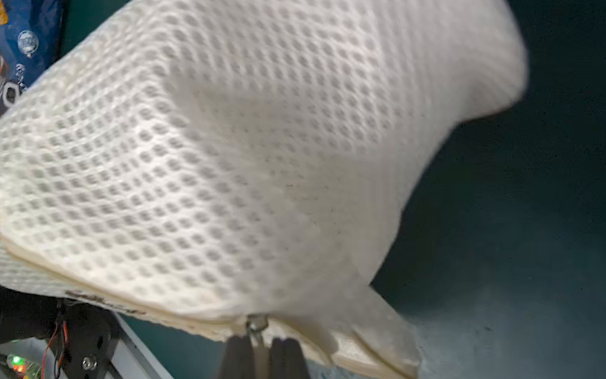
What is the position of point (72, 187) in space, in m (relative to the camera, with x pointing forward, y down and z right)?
(0.102, 0.000, -0.060)

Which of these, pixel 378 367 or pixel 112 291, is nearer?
pixel 112 291

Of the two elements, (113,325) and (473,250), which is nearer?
(473,250)

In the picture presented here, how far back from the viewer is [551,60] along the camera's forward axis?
0.730 feet

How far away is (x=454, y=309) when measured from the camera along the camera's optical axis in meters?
0.239

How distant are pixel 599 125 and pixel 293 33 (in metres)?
0.176

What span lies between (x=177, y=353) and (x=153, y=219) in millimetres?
264

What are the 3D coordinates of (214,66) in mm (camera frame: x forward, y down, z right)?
(100, -29, -23)

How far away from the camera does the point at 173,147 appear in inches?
3.65

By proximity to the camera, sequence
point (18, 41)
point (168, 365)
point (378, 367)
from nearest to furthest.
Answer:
point (378, 367) < point (168, 365) < point (18, 41)

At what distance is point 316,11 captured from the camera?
0.361ft

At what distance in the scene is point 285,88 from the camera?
0.111 metres

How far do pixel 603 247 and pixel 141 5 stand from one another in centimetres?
22.1

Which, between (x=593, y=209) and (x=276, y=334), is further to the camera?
(x=593, y=209)

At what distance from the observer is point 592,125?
0.214 meters

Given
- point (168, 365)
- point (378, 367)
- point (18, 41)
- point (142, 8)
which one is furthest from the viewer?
point (18, 41)

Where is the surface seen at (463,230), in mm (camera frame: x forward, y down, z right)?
(239, 18, 85)

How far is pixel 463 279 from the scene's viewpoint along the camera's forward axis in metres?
0.238

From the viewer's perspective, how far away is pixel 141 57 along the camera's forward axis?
94mm

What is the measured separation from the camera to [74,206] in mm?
102

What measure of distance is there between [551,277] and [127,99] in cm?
21.1

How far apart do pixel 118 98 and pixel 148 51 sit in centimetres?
1.3

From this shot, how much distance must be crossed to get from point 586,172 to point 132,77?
0.213 meters
